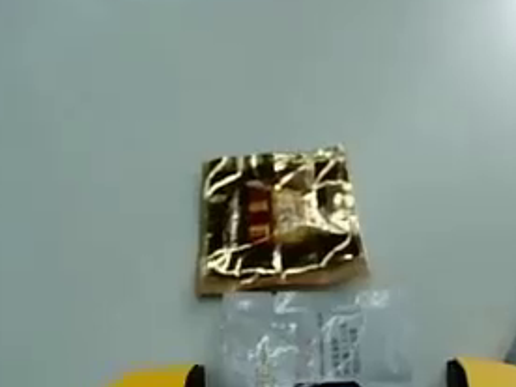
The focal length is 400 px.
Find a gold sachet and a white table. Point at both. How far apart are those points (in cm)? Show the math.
Gold sachet: pixel (279, 219), depth ≈ 15.2 cm
White table: pixel (47, 109), depth ≈ 20.0 cm
Gap in the image plane ≈ 16.3 cm
Depth gap = 20.0 - 15.2 = 4.8 cm
Distance = sqrt(gap in the image plane^2 + depth gap^2) = sqrt(16.3^2 + 4.8^2) = 17.0 cm
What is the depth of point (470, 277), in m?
0.137
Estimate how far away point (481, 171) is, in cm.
16.4
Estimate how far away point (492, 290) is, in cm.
13.3
